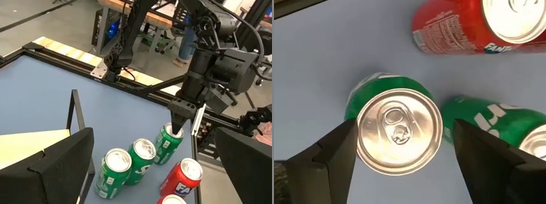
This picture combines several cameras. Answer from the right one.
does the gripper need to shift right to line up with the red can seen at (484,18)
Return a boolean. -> True
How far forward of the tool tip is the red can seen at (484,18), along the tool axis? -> The red can seen at (484,18) is 26 millimeters ahead.
